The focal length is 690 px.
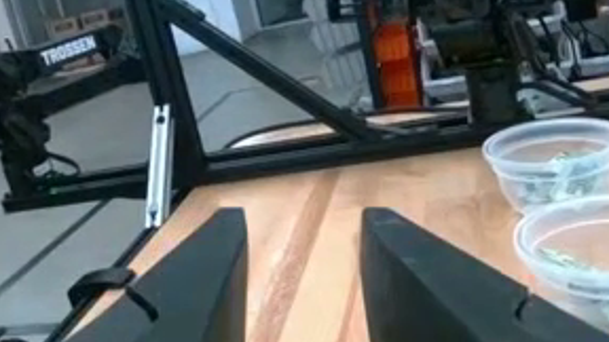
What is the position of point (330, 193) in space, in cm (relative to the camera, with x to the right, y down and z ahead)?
(2.5, 2.2, 71.7)

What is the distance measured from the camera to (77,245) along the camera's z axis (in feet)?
10.69

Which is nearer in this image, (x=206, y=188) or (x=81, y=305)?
(x=81, y=305)

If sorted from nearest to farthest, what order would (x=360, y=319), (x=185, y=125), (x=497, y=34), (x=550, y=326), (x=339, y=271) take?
(x=550, y=326) < (x=360, y=319) < (x=339, y=271) < (x=497, y=34) < (x=185, y=125)

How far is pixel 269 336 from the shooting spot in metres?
0.48

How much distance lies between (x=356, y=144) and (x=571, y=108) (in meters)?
0.23

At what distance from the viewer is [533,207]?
56.4 centimetres

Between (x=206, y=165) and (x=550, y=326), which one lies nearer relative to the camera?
(x=550, y=326)

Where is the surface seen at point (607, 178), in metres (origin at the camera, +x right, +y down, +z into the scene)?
(0.230, 0.004, 0.549)

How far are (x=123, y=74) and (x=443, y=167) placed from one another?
0.43m

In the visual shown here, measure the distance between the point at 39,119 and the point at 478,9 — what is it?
58.9 cm

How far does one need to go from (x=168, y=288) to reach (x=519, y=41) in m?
0.69

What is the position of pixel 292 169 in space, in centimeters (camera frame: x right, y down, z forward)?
(-1.6, -0.2, 79.9)

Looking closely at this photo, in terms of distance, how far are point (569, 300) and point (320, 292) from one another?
0.616ft

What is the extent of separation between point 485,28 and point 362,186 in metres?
0.20

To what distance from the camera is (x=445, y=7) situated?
54.5 centimetres

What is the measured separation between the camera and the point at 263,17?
220.57 inches

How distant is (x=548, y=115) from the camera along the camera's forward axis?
72.5 centimetres

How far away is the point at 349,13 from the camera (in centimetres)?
62.7

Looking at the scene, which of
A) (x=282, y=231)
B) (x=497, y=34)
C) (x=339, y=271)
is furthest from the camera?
(x=497, y=34)

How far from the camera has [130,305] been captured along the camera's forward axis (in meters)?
0.07

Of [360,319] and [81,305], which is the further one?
[81,305]

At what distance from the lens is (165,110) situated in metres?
0.79
